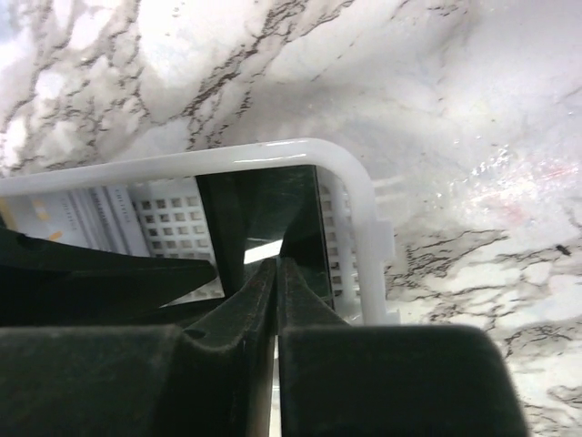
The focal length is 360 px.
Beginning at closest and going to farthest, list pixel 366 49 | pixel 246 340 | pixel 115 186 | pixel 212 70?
pixel 246 340 < pixel 366 49 < pixel 212 70 < pixel 115 186

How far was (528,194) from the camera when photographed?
0.135 m

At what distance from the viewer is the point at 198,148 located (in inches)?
6.65

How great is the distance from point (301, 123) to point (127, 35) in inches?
3.54

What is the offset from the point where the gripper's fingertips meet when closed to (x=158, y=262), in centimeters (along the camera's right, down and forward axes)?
(-5.4, -0.1, 0.9)

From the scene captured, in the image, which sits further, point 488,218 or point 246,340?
point 488,218

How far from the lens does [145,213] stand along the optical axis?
18.1 centimetres

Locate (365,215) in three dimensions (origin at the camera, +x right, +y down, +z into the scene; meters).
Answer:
(0.030, -0.002, 0.148)

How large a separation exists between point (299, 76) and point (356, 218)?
6.2 cm

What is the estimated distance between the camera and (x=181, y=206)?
0.579 feet

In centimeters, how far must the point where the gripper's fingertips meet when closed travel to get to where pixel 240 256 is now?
3.3

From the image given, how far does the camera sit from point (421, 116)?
5.37 inches

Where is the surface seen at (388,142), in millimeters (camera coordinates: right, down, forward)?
(38, -31, 143)

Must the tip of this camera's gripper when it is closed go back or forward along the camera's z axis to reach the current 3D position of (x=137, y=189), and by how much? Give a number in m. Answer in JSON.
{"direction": "forward", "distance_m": 0.029}

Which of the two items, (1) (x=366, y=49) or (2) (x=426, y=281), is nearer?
(1) (x=366, y=49)

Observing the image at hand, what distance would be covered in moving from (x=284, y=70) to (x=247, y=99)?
2.0cm

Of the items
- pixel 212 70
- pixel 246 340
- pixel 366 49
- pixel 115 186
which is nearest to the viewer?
pixel 246 340

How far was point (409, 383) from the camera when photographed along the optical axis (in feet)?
0.100

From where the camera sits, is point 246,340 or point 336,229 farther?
point 336,229

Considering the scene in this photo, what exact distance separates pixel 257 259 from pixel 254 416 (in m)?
0.103

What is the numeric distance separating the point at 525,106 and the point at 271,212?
10.6 cm

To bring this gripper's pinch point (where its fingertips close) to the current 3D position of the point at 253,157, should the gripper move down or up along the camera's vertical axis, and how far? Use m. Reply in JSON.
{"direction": "up", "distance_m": 0.048}

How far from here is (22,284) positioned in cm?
11.8

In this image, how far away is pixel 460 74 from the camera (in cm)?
12.8

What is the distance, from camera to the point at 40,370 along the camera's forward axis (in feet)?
0.104

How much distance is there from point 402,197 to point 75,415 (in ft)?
0.452

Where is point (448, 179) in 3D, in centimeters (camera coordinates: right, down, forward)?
(6.2, -1.6, 14.1)
